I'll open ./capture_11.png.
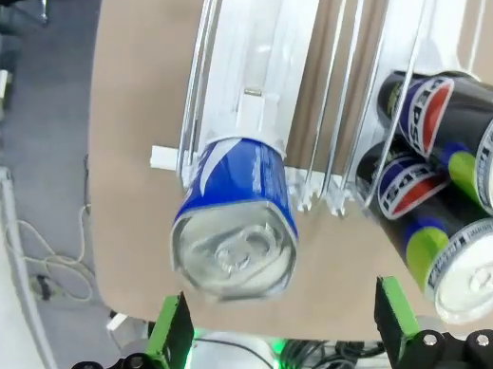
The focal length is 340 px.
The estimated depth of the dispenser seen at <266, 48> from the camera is 22.7 cm.
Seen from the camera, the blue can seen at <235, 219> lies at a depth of 12.6 cm.
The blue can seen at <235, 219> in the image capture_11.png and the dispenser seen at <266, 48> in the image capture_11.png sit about 15.0 cm from each other.
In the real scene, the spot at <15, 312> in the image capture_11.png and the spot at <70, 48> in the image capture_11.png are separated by 129.3 cm, point to point.
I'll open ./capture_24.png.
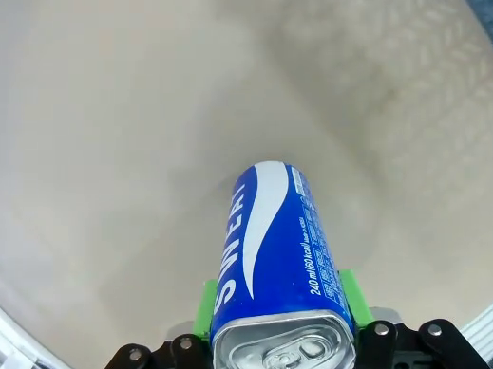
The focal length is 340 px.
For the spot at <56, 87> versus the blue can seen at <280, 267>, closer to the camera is the blue can seen at <280, 267>.
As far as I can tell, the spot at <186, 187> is 24.4 cm from the camera.
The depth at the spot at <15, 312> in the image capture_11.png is 139.3 cm.
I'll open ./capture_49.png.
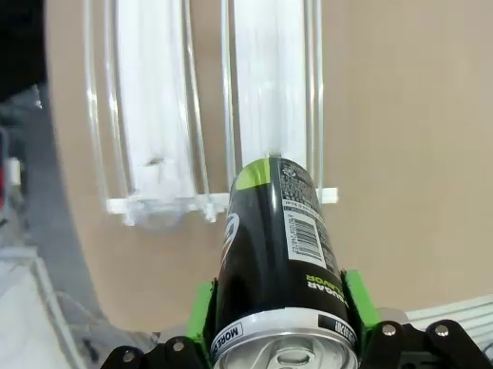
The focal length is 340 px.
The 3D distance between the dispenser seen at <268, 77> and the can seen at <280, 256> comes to 23.3 cm.
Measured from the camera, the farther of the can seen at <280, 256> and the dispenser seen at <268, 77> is the dispenser.
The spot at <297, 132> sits 33.5 cm from the camera.
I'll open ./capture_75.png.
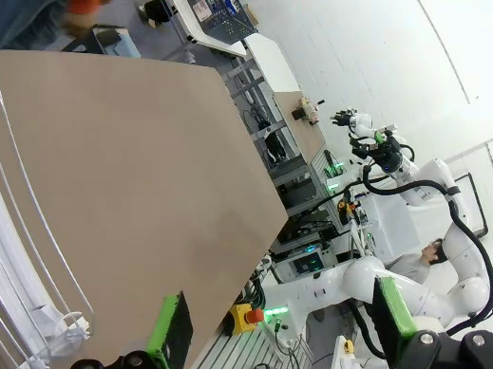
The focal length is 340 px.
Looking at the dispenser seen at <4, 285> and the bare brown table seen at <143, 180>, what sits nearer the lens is the dispenser.
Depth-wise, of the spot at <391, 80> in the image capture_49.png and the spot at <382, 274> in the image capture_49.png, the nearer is the spot at <391, 80> in the image capture_49.png.
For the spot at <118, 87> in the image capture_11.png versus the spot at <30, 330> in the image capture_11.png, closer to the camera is the spot at <118, 87> in the image capture_11.png.
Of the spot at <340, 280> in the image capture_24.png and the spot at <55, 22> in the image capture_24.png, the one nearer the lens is the spot at <340, 280> in the image capture_24.png.
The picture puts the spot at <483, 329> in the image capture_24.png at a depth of 46.2 cm.
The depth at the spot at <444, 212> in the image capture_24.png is 24.6 cm.
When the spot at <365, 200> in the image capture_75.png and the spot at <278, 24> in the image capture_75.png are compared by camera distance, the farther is the spot at <278, 24> in the image capture_75.png.
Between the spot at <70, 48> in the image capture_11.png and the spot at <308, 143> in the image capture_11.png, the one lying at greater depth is the spot at <70, 48> in the image capture_11.png.
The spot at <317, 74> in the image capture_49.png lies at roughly 32.2 cm from the camera.
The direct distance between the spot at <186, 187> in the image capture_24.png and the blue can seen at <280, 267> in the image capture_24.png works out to 14.0 cm.
